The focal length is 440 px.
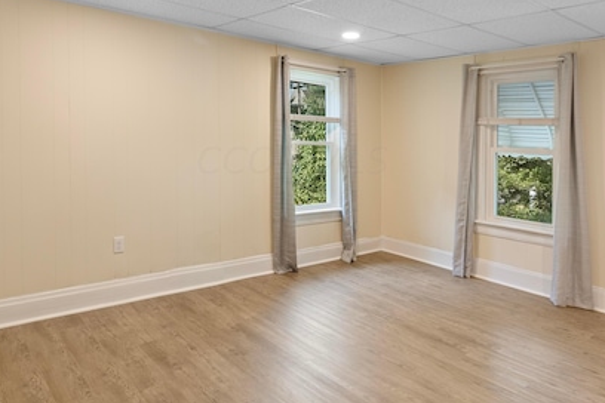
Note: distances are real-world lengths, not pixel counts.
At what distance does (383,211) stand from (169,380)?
3689mm

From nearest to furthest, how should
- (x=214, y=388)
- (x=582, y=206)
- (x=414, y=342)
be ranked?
(x=214, y=388)
(x=414, y=342)
(x=582, y=206)

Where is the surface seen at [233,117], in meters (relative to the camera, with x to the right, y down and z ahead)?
(-0.67, -0.83, 4.25)

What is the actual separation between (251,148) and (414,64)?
7.49 ft

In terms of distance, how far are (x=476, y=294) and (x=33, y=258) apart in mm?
3739

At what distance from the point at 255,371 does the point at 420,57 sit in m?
3.77

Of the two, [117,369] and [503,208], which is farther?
[503,208]

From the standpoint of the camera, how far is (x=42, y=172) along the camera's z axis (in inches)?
127

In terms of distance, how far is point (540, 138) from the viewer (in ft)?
14.2

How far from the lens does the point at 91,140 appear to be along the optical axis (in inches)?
135

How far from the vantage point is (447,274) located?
4815mm

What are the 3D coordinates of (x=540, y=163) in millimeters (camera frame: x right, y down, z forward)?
(2342, -388, 4416)

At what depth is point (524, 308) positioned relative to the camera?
3.91 metres

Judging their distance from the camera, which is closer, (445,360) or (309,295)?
(445,360)

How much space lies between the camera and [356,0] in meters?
2.93

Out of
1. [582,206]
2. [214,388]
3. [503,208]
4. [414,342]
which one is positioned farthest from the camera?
[503,208]

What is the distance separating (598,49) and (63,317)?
4.87 m

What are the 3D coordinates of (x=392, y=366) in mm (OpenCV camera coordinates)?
(549, 1004, 2863)

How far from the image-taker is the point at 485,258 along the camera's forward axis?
4707 millimetres

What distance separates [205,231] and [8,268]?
1.57m

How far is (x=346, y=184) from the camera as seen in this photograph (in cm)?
511

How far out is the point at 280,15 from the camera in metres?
3.36
